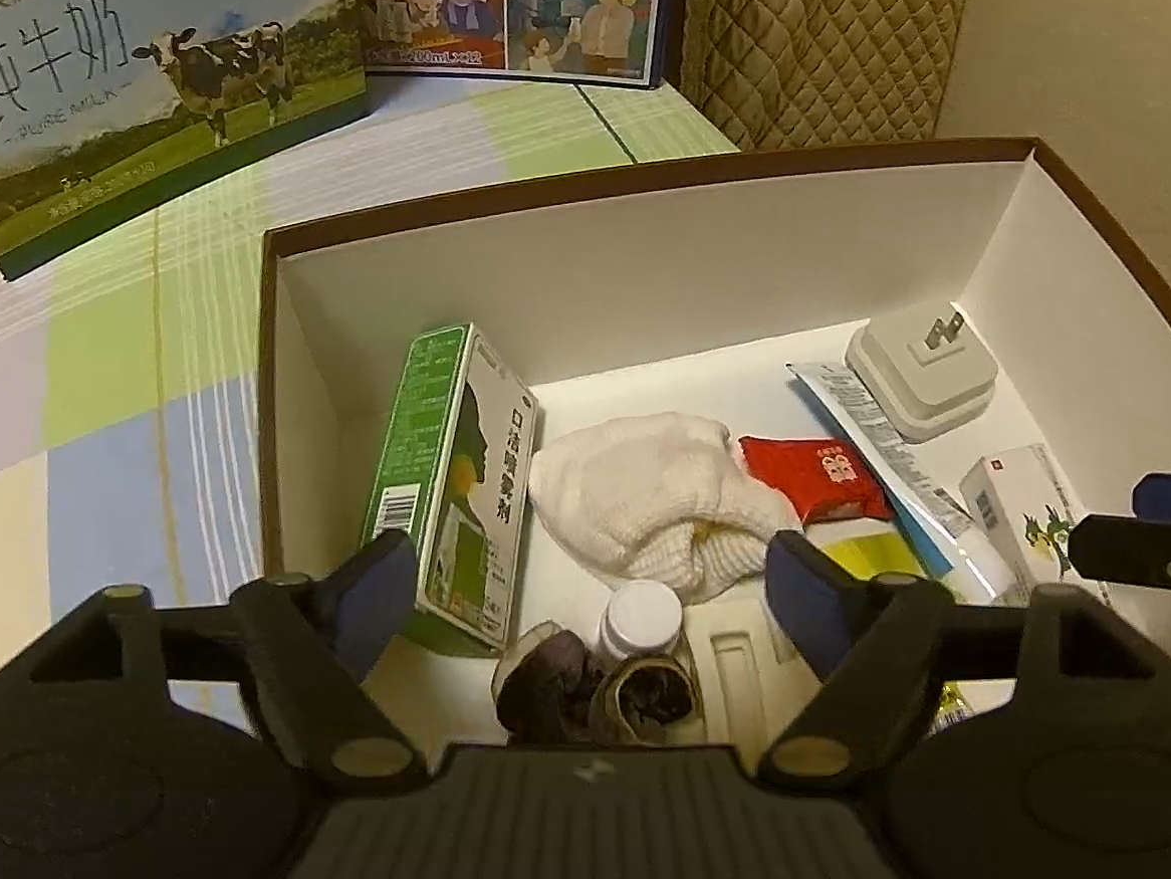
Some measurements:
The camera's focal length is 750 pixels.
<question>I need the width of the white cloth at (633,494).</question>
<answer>Around 2.8 in</answer>
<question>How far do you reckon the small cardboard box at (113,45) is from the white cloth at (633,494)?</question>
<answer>Around 14.2 in</answer>
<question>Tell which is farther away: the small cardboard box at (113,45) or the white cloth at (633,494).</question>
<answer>The small cardboard box</answer>
